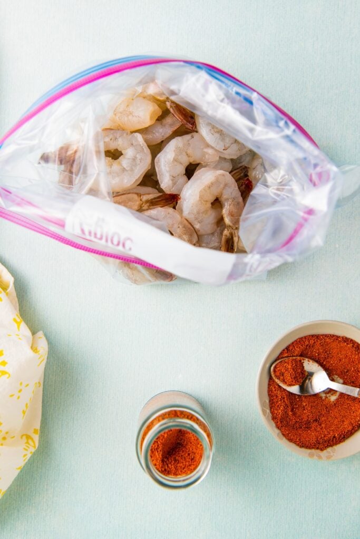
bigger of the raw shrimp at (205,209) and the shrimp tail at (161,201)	raw shrimp
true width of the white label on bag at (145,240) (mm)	23
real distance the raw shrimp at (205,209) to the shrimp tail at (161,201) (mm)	33
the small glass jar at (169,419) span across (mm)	51
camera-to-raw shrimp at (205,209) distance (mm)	503
